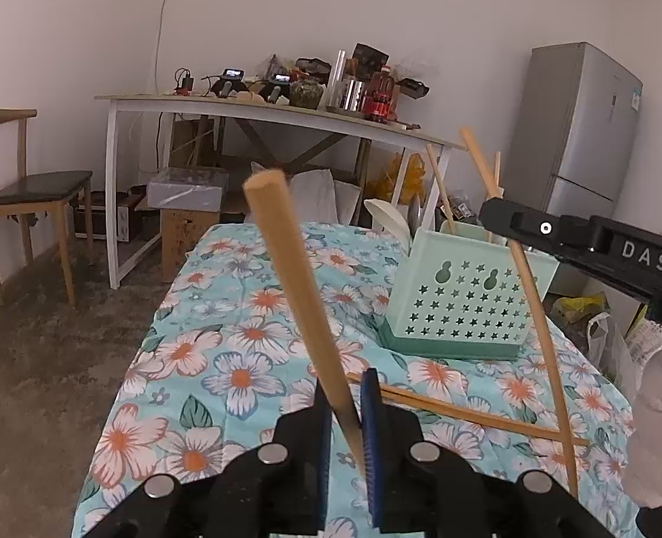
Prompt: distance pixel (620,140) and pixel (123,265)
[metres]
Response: 2.75 m.

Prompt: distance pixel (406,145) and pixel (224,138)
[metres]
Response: 1.43 m.

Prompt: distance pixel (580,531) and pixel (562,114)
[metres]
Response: 2.28 m.

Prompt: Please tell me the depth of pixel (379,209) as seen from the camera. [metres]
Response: 0.35 m.

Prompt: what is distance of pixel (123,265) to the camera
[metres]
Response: 1.33 m.

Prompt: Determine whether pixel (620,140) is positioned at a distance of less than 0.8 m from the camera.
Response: Nope.

